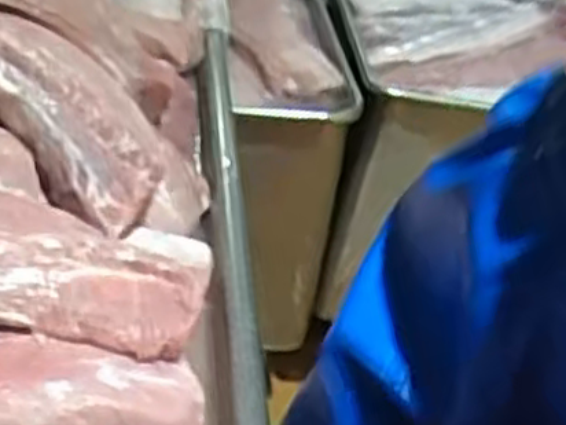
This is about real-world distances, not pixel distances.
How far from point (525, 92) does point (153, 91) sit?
2.224 feet

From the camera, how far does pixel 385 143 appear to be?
159.4cm

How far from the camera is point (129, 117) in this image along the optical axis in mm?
851

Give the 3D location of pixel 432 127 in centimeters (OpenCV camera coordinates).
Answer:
(24.2, -13.8, 163.1)

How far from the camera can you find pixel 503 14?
71.22 inches

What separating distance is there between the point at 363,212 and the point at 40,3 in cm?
91.1

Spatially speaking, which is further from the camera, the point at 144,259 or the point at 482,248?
the point at 144,259

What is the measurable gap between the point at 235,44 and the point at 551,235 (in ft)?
4.512

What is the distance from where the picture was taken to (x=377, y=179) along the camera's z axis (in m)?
1.638

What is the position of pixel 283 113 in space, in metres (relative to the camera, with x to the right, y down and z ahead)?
(0.000, -0.150, 1.507)

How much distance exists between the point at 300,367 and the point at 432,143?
52.7 cm

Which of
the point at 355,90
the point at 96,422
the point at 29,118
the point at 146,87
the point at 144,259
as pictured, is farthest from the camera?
the point at 355,90

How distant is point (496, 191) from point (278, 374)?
1.573 metres

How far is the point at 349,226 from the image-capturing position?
1679 millimetres

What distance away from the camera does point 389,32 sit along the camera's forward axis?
71.30 inches

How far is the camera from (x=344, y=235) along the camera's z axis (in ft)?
5.577

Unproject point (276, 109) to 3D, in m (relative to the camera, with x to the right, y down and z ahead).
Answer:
(-0.010, -0.155, 1.486)

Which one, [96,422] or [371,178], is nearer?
[96,422]

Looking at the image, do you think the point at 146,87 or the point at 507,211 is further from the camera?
the point at 146,87

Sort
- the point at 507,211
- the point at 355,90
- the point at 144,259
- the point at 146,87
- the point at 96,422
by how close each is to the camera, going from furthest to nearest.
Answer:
the point at 355,90
the point at 146,87
the point at 144,259
the point at 96,422
the point at 507,211

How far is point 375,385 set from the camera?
333mm

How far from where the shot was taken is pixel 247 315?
0.816m

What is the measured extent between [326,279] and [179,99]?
0.775 metres
